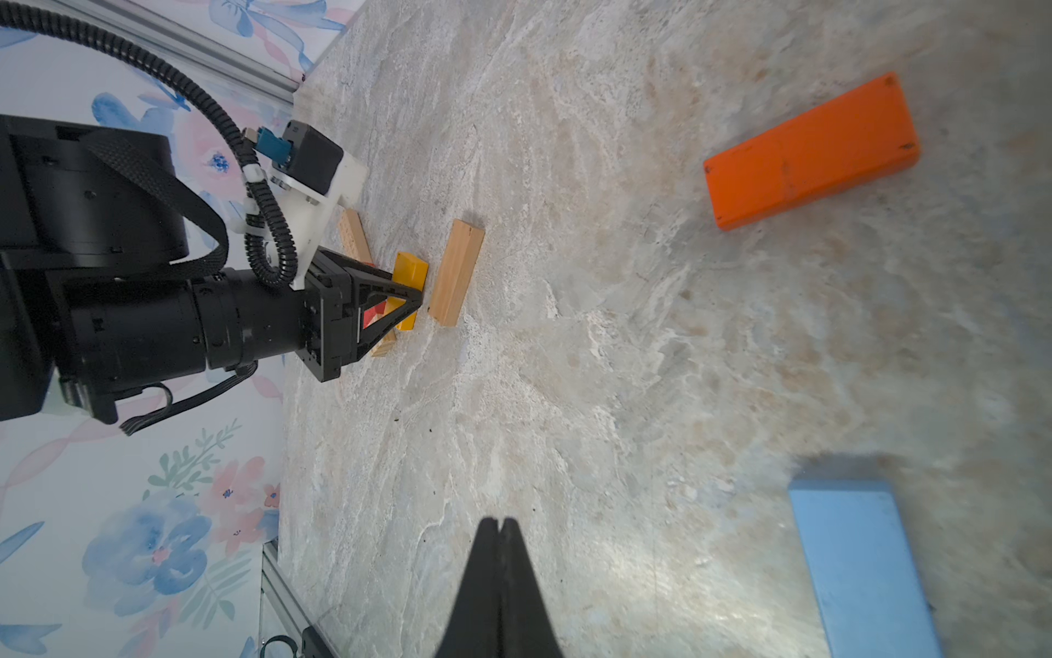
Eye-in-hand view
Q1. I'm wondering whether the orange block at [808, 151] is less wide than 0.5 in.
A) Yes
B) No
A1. B

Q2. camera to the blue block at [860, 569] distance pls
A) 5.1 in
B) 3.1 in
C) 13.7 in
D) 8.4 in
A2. A

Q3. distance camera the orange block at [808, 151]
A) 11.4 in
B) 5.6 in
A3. B

